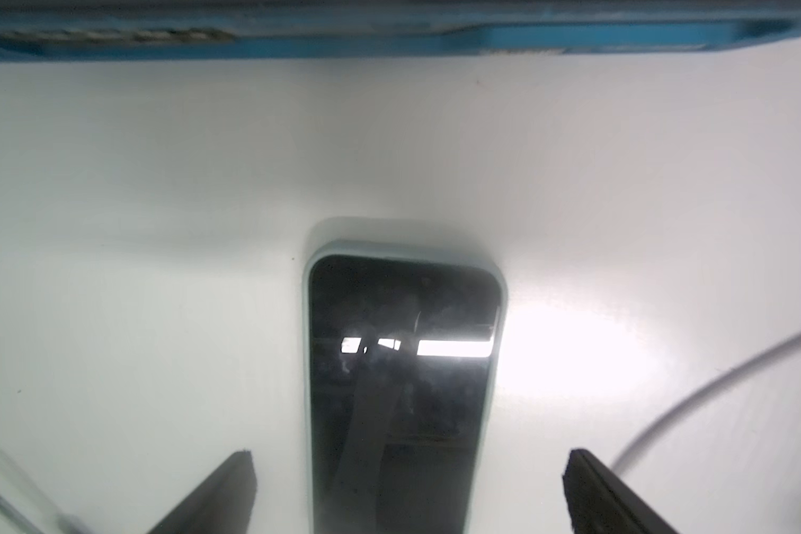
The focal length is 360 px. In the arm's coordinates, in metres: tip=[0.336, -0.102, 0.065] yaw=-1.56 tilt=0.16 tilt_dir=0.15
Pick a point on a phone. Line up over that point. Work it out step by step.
Phone: at (403, 309)
Spot straight below the gripper: (410, 363)
Gap right in the picture ≈ -0.003 m
Gap up in the picture ≈ 0.022 m
Picture right, in the arm's axes = (cos(yaw), sin(yaw)) = (cos(-1.56), sin(-1.56)) = (0.011, -1.000)
Picture up, in the arm's axes = (-sin(yaw), cos(yaw)) = (1.000, 0.011)
Move = gap right * picture right + gap up * picture up = -0.003 * (0.011, -1.000) + 0.022 * (1.000, 0.011) = (0.022, 0.003) m
Target = tip + move = (0.336, -0.102) + (0.022, 0.003) = (0.358, -0.099) m
Distance to move = sqrt(0.022^2 + 0.003^2) = 0.022 m
Lined up to begin with (within 0.02 m)? 0.022 >= 0.02, so no
